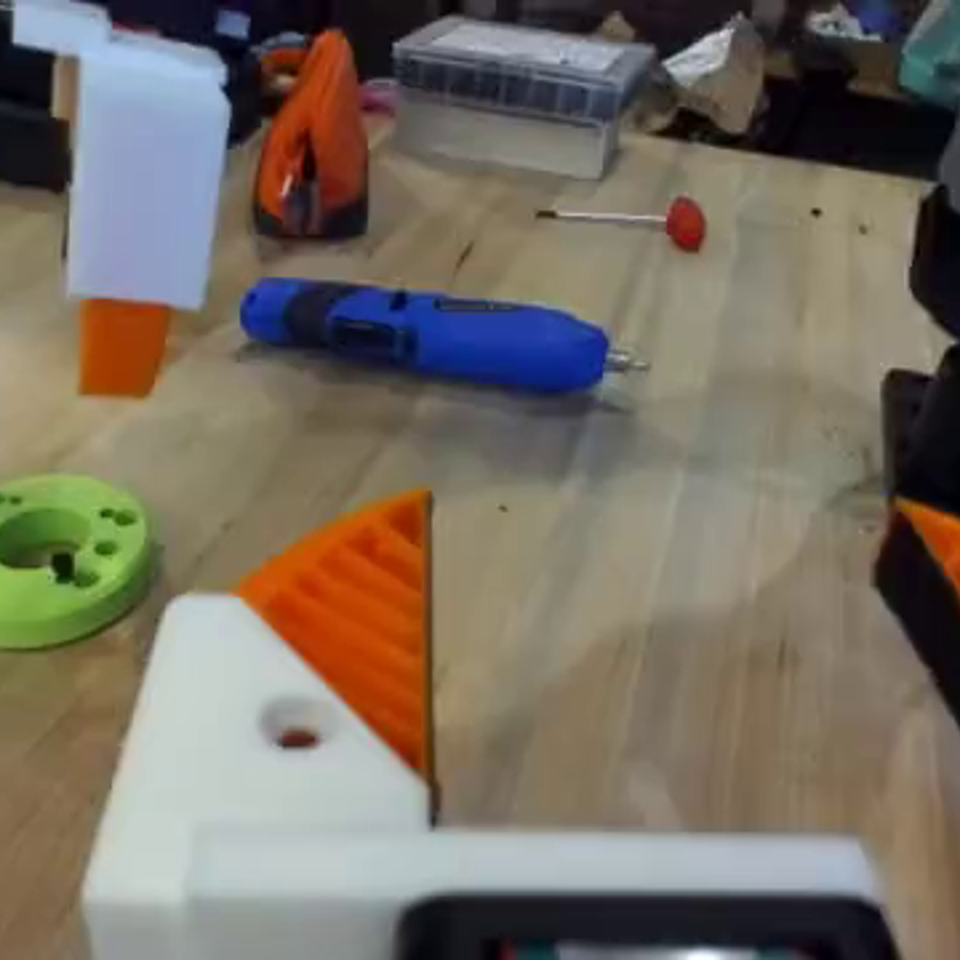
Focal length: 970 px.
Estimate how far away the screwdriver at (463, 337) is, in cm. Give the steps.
Real span ≈ 23.7 cm
Opposite edges: (241, 306), (647, 364)
Span in pixels = √((647 - 241)² + (364 - 306)²) = 410 px
Distance = focal length × real span / span in pixels = 970 × 23.7 / 410 = 56.1 cm
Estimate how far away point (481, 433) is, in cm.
50.5
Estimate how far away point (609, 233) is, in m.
0.727
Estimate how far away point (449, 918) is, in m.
0.100
